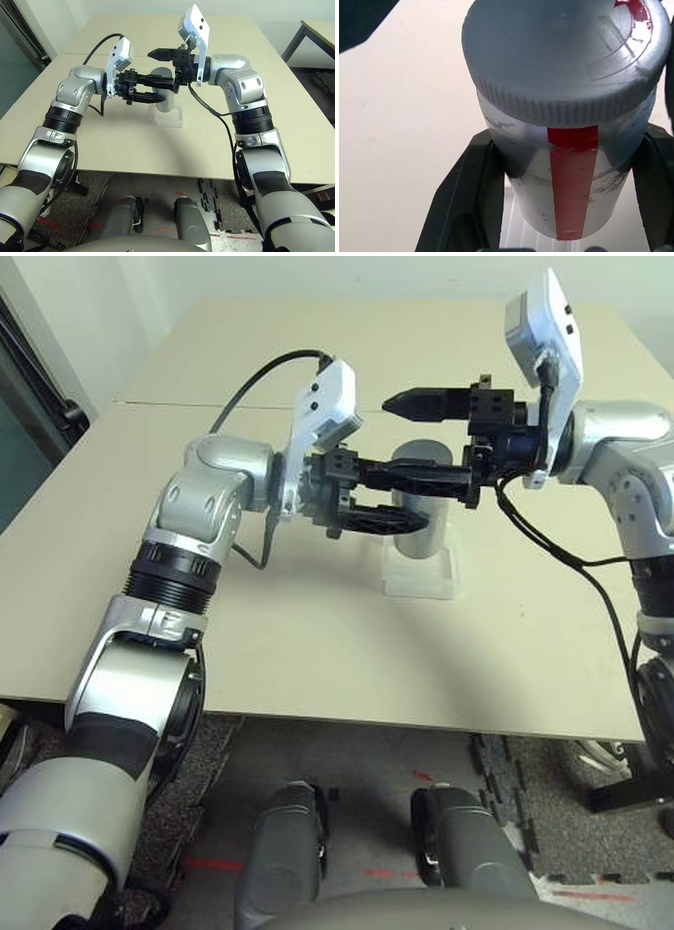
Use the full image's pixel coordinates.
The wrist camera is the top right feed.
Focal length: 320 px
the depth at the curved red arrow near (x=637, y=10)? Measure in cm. Depth: 7.9cm.
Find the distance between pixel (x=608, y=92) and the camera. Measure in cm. Pixel (x=608, y=92) sits about 6.9cm away.
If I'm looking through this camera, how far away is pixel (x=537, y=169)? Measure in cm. 10.1cm.
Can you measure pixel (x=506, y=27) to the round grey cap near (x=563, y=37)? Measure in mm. Straight line: 15mm.
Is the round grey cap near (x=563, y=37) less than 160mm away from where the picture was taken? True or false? True
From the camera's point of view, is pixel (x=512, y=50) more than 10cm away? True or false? False
